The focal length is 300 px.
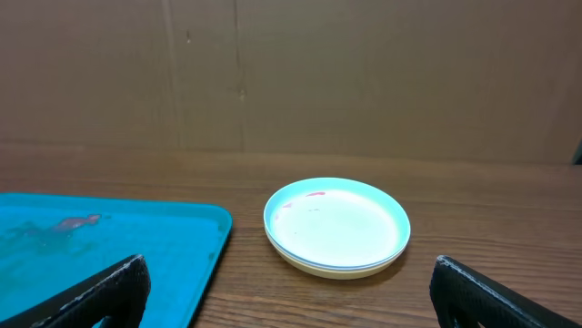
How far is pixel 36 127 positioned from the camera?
69.3 centimetres

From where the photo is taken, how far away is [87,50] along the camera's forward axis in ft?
1.971

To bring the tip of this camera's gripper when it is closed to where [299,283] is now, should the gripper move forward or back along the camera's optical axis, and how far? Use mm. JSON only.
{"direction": "forward", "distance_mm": 224}

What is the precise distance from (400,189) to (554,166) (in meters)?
0.330

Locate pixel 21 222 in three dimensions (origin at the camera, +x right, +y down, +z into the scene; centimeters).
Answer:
(-37.9, 8.5, 41.5)

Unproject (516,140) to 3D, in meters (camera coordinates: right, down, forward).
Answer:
(0.440, -0.043, 0.565)

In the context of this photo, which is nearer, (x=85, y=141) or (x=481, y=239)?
(x=481, y=239)

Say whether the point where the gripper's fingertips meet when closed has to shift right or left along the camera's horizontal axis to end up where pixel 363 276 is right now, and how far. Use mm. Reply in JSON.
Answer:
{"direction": "right", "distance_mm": 80}

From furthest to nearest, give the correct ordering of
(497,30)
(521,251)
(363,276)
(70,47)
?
(70,47)
(497,30)
(521,251)
(363,276)

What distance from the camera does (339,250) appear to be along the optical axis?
35.6 centimetres

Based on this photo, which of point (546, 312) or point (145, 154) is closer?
point (546, 312)

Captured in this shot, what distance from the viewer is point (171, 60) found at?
23.14 inches

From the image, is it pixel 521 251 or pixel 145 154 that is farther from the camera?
pixel 145 154

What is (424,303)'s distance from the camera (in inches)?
11.53

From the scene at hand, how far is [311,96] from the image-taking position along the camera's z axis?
581 mm

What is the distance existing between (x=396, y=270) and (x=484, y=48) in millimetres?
424

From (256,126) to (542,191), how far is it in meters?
0.518

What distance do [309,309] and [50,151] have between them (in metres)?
0.690

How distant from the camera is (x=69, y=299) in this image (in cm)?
6.4

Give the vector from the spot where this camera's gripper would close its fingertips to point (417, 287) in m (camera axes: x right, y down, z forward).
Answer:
(0.138, 0.097, 0.217)

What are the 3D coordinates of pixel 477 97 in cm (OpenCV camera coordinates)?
(35.1, -12.0, 54.3)

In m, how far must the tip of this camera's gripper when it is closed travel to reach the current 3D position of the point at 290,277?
0.249

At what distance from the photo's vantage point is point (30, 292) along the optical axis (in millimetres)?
307

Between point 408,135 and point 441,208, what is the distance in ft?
0.628

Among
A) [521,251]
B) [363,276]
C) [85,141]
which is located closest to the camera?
[363,276]

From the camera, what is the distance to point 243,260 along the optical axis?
0.351 metres

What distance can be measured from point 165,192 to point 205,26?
0.315 metres
